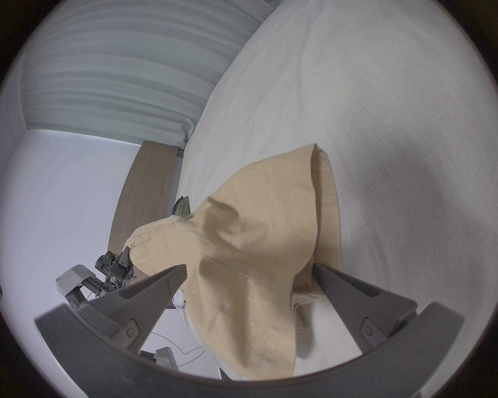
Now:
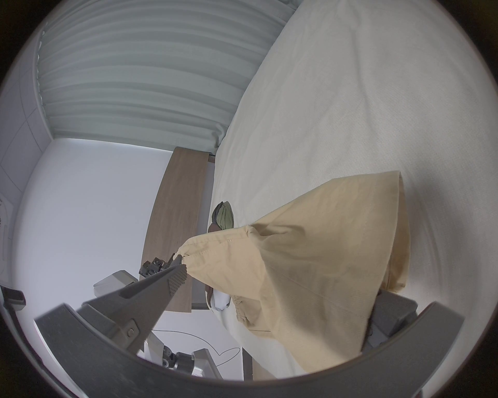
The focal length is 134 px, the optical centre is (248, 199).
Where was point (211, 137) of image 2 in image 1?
[180, 131]
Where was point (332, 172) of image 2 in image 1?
[260, 157]
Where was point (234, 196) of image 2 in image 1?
[192, 190]
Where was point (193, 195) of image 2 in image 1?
[159, 191]
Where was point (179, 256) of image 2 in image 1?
[127, 248]
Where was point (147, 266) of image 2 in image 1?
[102, 260]
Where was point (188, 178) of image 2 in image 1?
[154, 173]
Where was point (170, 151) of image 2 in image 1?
[138, 145]
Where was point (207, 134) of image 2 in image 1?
[177, 127]
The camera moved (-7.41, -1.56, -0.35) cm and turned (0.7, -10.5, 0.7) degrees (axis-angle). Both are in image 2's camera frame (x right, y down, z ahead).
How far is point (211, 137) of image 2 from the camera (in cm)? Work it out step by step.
Same point in image 1: (180, 131)
Lens distortion: too large to triangulate
Estimated depth ≈ 124.7 cm
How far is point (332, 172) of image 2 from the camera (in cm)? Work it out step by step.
Same point in image 1: (260, 157)
Lens distortion: too large to triangulate
Estimated depth ≈ 17.3 cm
